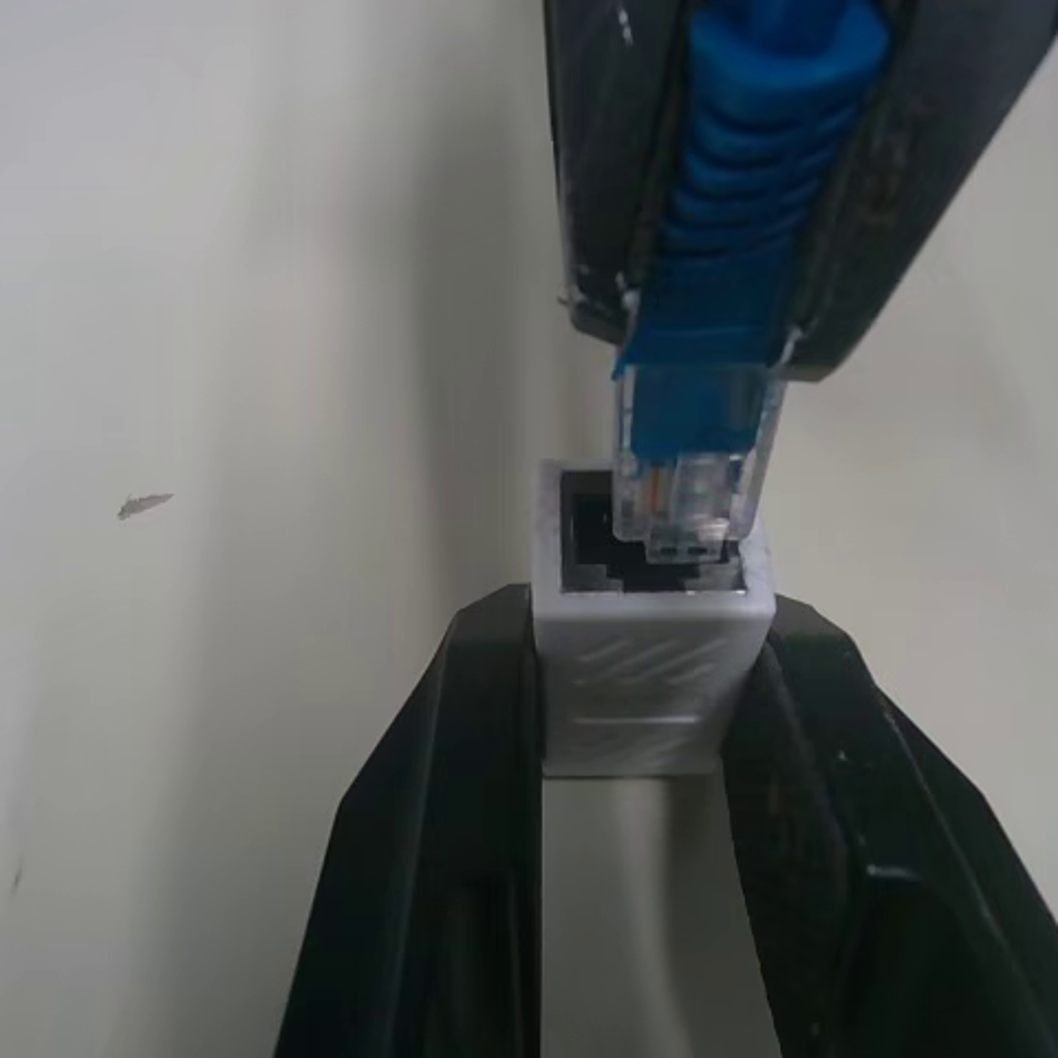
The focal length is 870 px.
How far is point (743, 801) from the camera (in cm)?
8.1
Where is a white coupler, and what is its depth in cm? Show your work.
Pixel: (649, 660)
Edges: (534, 620), (772, 620)
Apparent span = 772 - 534 = 238 px
True span ~ 2.0 cm
Depth = focal length * true span / apparent span = 870 * 2.0 / 238 = 7.3 cm
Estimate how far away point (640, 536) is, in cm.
7.5
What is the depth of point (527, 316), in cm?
13.5
